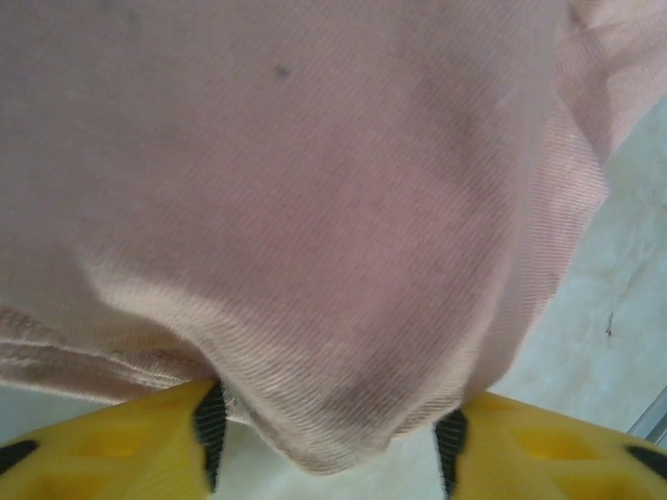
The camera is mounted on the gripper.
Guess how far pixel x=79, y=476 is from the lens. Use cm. 5.9 cm
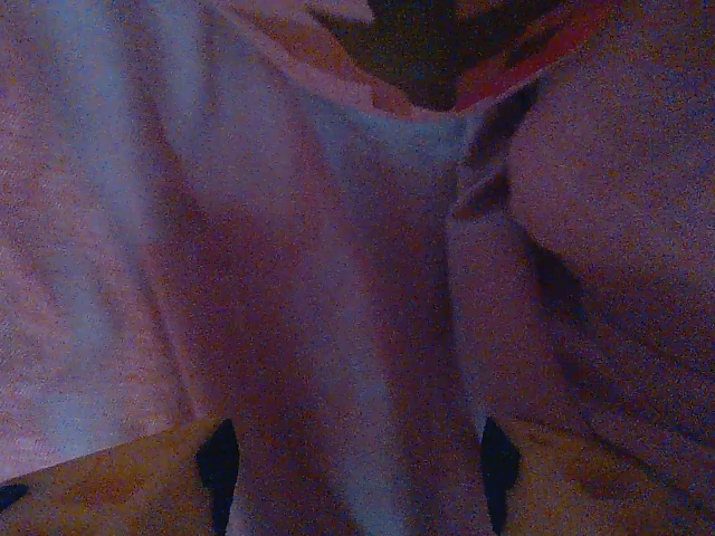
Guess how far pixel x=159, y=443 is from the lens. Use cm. 7.7 cm
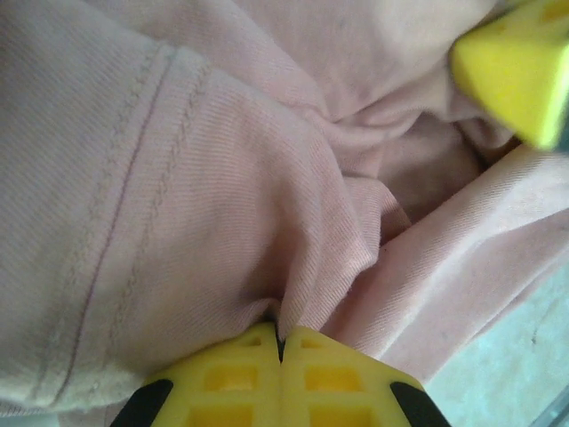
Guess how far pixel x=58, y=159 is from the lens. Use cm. 5.6 cm
